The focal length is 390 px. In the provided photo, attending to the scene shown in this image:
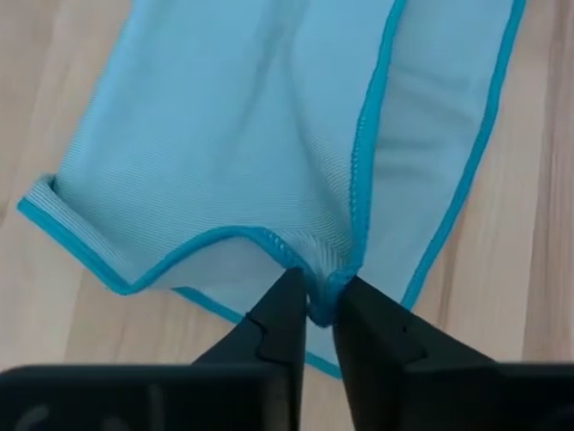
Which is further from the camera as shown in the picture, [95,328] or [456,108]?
[456,108]

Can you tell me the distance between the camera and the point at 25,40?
21.2cm

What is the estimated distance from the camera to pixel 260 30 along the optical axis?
0.217 metres

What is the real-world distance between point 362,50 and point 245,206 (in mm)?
109

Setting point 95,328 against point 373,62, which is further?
point 373,62

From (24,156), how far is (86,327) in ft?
0.319

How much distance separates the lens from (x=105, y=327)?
0.644 ft

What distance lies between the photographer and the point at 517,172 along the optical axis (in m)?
0.216

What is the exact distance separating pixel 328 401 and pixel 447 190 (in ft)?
0.422

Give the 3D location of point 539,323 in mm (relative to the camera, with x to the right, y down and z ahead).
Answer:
(136, 58, 207)

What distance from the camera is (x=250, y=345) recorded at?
63mm

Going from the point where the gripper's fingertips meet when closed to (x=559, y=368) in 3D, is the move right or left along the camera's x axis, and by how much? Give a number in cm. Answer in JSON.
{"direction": "right", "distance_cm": 1.6}

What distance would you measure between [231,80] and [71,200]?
0.351 feet

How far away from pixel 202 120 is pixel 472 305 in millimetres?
176

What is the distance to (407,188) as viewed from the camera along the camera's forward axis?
212mm

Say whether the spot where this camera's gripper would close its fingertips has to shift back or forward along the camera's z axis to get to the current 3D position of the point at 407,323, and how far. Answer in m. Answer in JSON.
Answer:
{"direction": "back", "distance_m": 0.038}

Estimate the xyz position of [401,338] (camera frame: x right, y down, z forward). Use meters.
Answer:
(0.019, 0.021, 0.066)

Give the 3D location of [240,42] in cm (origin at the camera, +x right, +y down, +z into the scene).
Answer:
(-2.6, -9.6, 21.5)

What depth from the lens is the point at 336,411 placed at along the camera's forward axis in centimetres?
19.7

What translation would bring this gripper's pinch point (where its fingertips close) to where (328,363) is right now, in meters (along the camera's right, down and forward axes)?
(0.012, 0.056, 0.089)

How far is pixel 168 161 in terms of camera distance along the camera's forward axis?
0.678 feet

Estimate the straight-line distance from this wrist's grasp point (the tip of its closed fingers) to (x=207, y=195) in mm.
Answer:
114

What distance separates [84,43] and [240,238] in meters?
0.140

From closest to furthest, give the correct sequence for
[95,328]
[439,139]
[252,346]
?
[252,346], [95,328], [439,139]

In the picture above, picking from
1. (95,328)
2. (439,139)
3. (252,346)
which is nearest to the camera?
(252,346)

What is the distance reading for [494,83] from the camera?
22.2 cm
